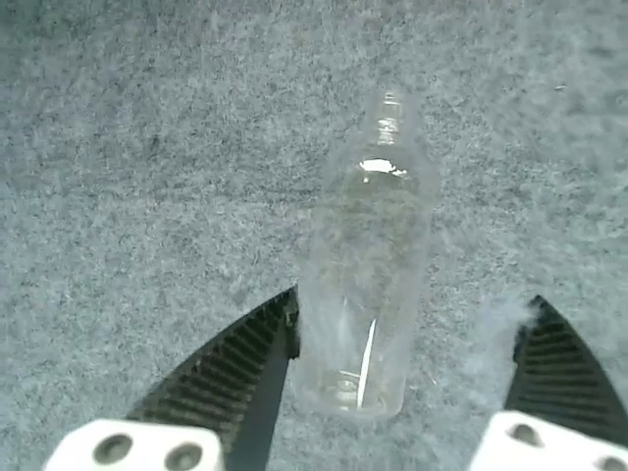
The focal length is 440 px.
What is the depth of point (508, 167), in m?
0.169
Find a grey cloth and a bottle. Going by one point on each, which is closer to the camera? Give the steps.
Grey cloth: at (171, 130), depth ≈ 20.5 cm
Bottle: at (360, 280), depth ≈ 18.2 cm
Compare the depths: 18.2 < 20.5
Answer: bottle
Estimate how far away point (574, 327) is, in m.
0.163
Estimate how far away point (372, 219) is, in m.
0.181
